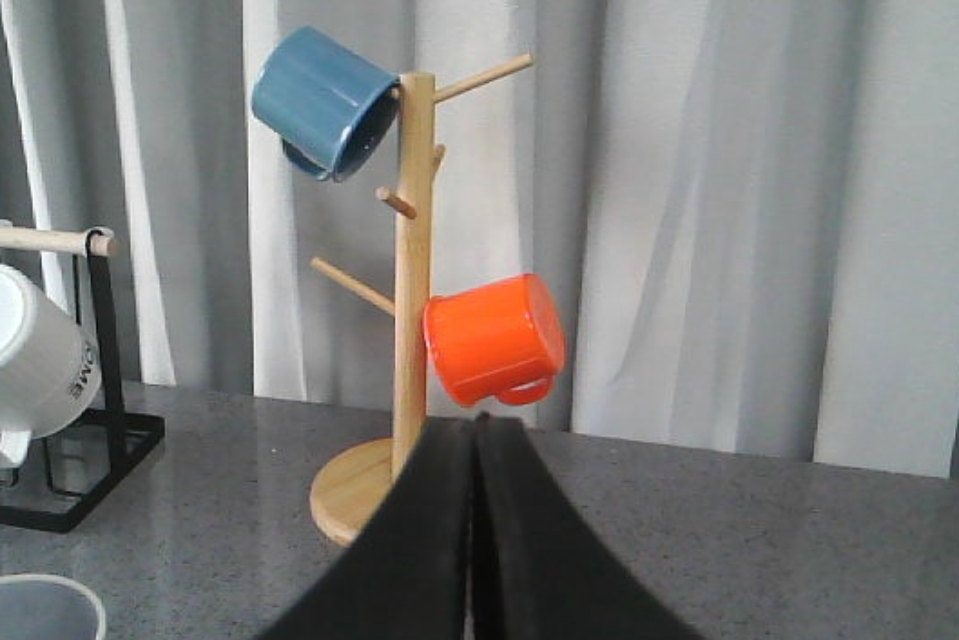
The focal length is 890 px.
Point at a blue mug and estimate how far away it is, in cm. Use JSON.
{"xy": [332, 107], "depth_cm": 51.8}
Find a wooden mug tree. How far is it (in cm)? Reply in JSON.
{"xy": [356, 479], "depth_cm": 62.0}
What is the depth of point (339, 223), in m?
0.73
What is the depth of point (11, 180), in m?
0.76
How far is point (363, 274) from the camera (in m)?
0.74
